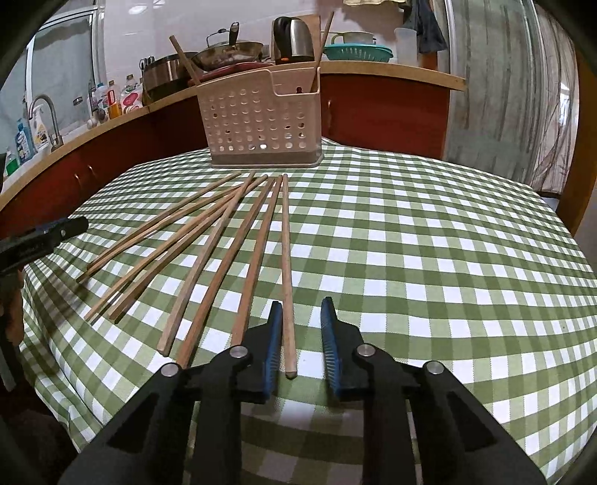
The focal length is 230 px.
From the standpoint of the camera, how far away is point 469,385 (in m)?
0.082

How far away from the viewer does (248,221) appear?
206 millimetres

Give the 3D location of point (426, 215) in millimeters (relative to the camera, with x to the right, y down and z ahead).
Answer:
(125, -36, 200)

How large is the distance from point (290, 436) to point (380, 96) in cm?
67.8

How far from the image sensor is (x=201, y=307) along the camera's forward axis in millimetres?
133

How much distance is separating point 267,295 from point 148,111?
102.5 cm

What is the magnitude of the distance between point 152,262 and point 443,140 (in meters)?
0.705

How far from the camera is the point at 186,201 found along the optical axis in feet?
0.845

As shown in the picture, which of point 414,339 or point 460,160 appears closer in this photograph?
point 414,339

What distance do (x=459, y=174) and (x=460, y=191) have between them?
0.077m

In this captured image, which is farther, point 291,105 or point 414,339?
point 291,105

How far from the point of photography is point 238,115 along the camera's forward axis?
272 mm

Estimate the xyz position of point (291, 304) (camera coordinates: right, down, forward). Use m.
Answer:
(-0.005, 0.032, 0.137)

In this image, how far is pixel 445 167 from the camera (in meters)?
0.303

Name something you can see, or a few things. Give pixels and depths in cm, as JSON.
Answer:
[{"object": "beige perforated utensil holder", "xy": [261, 119], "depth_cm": 27.1}, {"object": "green checked tablecloth", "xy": [429, 261], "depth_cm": 15.5}]

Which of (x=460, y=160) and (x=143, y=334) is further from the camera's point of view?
(x=460, y=160)

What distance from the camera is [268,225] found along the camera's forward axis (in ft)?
0.662

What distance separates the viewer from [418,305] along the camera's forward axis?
128mm
